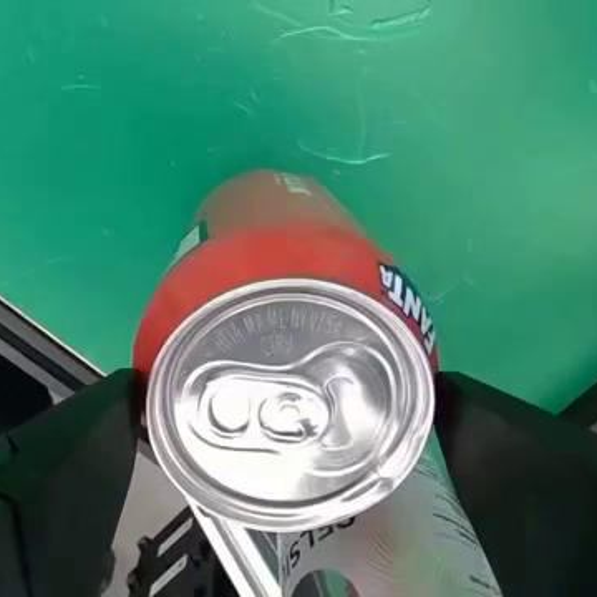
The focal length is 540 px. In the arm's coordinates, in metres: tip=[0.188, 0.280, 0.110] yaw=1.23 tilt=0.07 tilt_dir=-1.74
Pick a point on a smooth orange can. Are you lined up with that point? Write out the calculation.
Smooth orange can: at (287, 355)
Where the gripper would land: (293, 392)
Gap right in the image ≈ -0.002 m
Gap up in the image ≈ 0.013 m
Image right, in the arm's axes = (cos(yaw), sin(yaw)) = (cos(1.23), sin(1.23)) = (0.334, 0.942)
Image up, in the arm's axes = (-sin(yaw), cos(yaw)) = (-0.942, 0.334)
Move = gap right × image right + gap up × image up = -0.002 × (0.334, 0.942) + 0.013 × (-0.942, 0.334) = (-0.013, 0.002) m
New position = tip + move = (0.188, 0.280) + (-0.013, 0.002) = (0.175, 0.282) m
Distance to move = √((-0.013)² + 0.002²) = 0.013 m
Lined up (within 0.02 m)? 0.013 < 0.02, so yes
